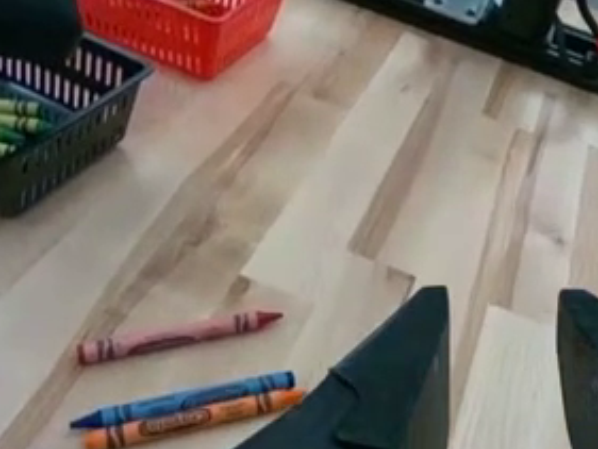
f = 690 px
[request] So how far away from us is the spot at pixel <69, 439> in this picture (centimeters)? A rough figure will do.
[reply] 31 cm.
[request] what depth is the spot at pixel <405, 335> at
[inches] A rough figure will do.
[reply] 3 in.
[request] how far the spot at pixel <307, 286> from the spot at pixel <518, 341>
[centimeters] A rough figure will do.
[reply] 12 cm.
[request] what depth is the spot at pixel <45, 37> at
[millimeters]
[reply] 291 mm.
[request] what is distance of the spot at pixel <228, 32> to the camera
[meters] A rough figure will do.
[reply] 0.48 m.
